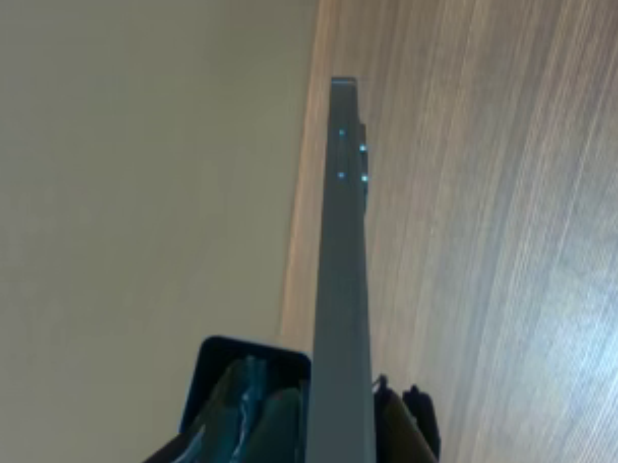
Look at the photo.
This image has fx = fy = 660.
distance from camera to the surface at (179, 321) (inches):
26.1
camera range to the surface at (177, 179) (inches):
22.8
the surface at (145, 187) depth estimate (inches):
22.2
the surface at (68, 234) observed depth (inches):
21.1
